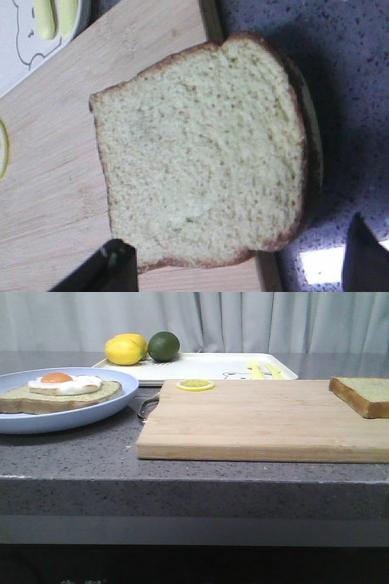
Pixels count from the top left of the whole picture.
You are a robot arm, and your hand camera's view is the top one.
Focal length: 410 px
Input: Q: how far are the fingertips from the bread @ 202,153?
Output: ~0.098 meters
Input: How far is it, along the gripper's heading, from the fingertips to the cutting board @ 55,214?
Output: ~0.196 meters
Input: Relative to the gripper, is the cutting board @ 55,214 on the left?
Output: Yes
